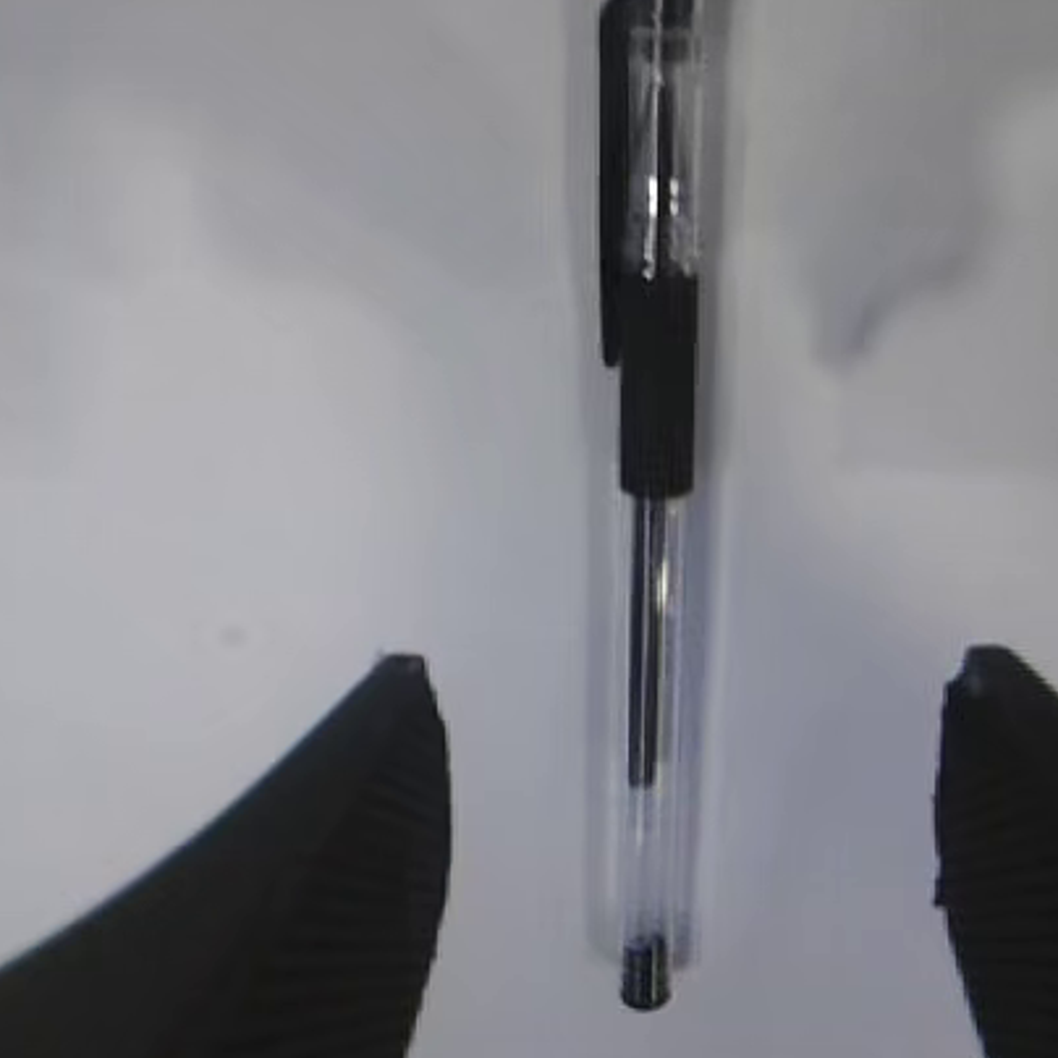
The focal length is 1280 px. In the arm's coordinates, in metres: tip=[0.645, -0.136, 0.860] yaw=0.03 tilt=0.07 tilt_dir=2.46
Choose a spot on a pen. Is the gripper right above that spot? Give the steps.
Pen: at (650, 22)
Where the gripper would land: (703, 452)
Error right in the image ≈ -0.007 m
Error up in the image ≈ 0.055 m
Image right, in the arm's axes = (cos(yaw), sin(yaw)) = (cos(0.03), sin(0.03)) = (1.000, 0.030)
Image up, in the arm's axes = (-sin(yaw), cos(yaw)) = (-0.030, 1.000)
Move = error right · image right + error up · image up = -0.007 · (1.000, 0.030) + 0.055 · (-0.030, 1.000) = (-0.009, 0.055) m
New position = tip + move = (0.645, -0.136) + (-0.009, 0.055) = (0.636, -0.081) m
Distance to move = √((-0.009)² + 0.055²) = 0.056 m
Lined up (within 0.02 m)? 0.056 ≥ 0.02, so no
